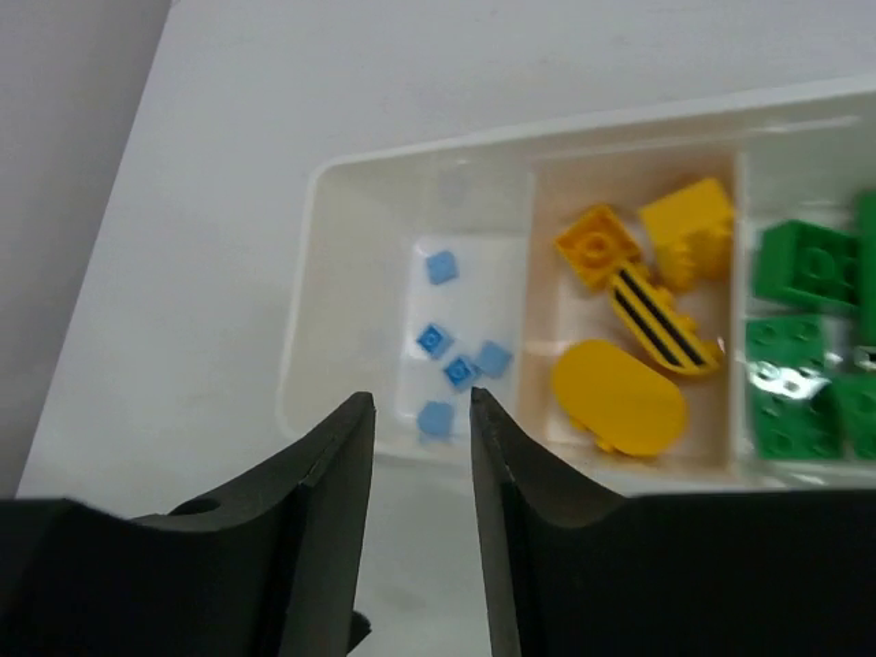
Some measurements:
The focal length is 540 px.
the green lego @ (808,260) fingertip range: 18.5 cm
